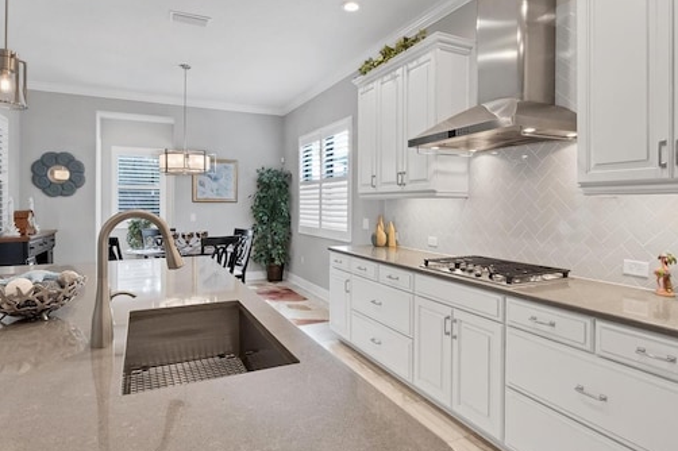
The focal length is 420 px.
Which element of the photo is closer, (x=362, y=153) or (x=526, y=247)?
(x=526, y=247)

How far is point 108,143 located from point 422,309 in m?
6.36

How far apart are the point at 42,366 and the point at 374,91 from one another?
341 cm

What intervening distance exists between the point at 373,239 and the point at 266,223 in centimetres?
307

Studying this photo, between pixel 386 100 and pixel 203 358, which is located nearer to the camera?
pixel 203 358

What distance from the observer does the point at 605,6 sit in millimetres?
1982

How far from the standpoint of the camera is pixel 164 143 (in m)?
7.32

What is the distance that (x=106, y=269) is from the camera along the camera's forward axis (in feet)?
3.68

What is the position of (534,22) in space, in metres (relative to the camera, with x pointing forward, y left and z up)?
(2.49, -1.19, 1.24)

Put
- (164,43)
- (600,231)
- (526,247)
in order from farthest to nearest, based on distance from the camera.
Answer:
1. (164,43)
2. (526,247)
3. (600,231)

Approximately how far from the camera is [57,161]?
5.84 meters

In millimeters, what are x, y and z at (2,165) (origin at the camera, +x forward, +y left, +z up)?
(5139, 4111, 742)

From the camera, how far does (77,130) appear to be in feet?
19.6

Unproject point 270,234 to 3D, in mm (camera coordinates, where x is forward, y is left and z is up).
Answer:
(6885, 1110, -132)

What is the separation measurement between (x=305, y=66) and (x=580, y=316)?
168 inches

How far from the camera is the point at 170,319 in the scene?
164 centimetres

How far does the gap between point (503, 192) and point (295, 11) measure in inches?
93.2

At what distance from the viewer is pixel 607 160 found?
1992mm

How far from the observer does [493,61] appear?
2.68m

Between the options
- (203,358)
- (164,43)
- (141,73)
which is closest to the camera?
(203,358)

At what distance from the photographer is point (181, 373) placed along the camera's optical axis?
5.04 ft

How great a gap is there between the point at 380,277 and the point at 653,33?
7.40 feet

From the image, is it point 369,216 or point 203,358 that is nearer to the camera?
point 203,358
